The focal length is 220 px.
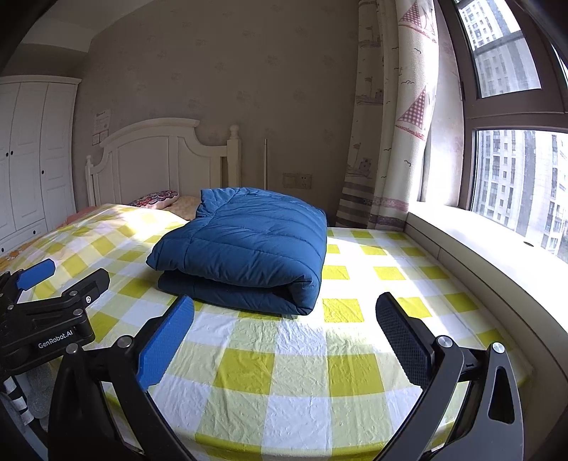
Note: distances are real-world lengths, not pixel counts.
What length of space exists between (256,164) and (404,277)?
113.3 centimetres

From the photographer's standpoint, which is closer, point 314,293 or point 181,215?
point 314,293

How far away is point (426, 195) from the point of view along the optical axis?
0.800m

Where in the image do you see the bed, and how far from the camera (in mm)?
(284, 361), 210 mm

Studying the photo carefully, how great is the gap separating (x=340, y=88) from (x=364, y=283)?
123.1 centimetres

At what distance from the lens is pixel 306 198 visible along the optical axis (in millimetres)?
1344

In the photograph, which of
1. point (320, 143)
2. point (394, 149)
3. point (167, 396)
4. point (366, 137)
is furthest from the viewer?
point (320, 143)

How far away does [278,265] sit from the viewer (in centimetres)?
25.7

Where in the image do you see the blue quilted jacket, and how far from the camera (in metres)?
(248, 248), 0.274 metres

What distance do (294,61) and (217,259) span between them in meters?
1.375

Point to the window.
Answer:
(514, 159)

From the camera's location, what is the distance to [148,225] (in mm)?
605

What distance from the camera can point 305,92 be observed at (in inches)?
44.24

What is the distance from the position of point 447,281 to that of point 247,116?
4.312ft

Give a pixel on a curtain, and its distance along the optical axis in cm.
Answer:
(390, 124), 55.6 cm

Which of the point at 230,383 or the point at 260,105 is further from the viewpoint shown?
the point at 260,105

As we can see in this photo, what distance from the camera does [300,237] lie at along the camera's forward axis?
312mm

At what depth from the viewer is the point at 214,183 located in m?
1.313

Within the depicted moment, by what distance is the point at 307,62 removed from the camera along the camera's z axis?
1050 millimetres

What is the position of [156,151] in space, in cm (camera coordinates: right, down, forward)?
(-90.5, -58.5, 125.9)

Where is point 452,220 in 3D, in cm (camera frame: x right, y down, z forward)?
(52.2, -4.7, 54.2)
